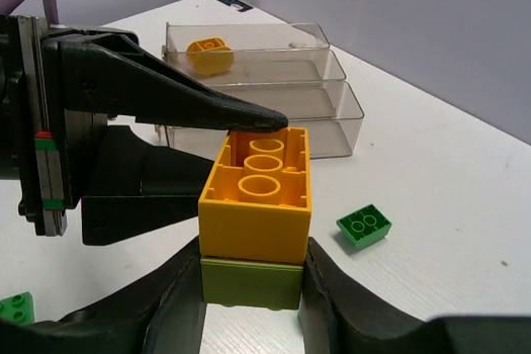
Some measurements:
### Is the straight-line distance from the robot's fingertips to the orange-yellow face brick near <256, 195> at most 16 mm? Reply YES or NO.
NO

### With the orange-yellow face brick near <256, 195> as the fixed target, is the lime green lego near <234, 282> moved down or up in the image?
up

